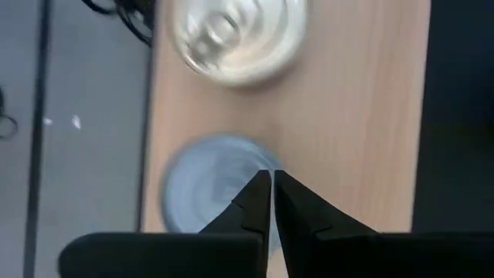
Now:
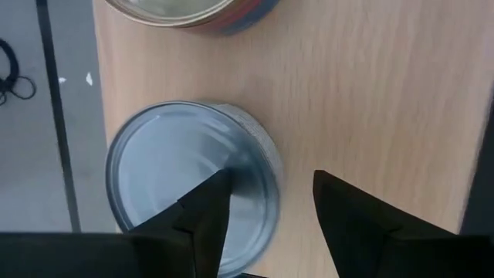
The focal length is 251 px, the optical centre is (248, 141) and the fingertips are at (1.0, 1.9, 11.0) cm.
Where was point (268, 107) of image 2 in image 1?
[278, 144]
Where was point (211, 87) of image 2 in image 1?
[236, 127]
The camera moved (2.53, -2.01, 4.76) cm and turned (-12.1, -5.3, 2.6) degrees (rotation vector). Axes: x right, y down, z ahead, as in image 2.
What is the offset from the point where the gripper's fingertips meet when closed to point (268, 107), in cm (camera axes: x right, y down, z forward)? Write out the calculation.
In image 1: (278, 144)
Lens distortion: small
Without the rotation = (278, 144) rotated by (12.1, 5.3, -2.6) degrees = (302, 88)
Disparity in x = 302 - 268 = 34 px
Pixels from centre = 302 - 248 = 54 px
Depth = (focal length · move right - pixels from centre · move ahead) / disparity = (251 · 2.53 - 54 · 4.76) / 34 = (635.03 - 257.04) / 34 = 377.99 / 34 = 11.1 cm
Right of the camera = (x - centre x) · depth / focal length = (268 - 248) · 11.1 / 251 = 0.9 cm
Down from the camera = (y - centre y) · depth / focal length = (107 - 141) · 11.1 / 251 = -1.5 cm
Offset = (right, down, depth) - fingertips = (0.9, -1.5, 11.1) - (1.0, 1.9, 11.0) = (-0.1, -3.4, 0.1) cm
Between the fingers? no
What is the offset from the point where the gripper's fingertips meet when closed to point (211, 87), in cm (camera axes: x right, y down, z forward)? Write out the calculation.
In image 1: (236, 127)
Lens distortion: small
Without the rotation = (236, 127) rotated by (12.1, 5.3, -2.6) degrees = (257, 72)
Disparity in x = 257 - 211 = 46 px
Pixels from centre = 257 - 248 = 9 px
Depth = (focal length · move right - pixels from centre · move ahead) / disparity = (251 · 2.53 - 9 · 4.76) / 46 = (635.03 - 42.84) / 46 = 592.19 / 46 = 12.9 cm
Right of the camera = (x - centre x) · depth / focal length = (211 - 248) · 12.9 / 251 = -1.9 cm
Down from the camera = (y - centre y) · depth / focal length = (87 - 141) · 12.9 / 251 = -2.8 cm
Offset = (right, down, depth) - fingertips = (-1.9, -2.8, 12.9) - (1.0, 1.9, 11.0) = (-2.9, -4.7, 1.9) cm
Between the fingers? no
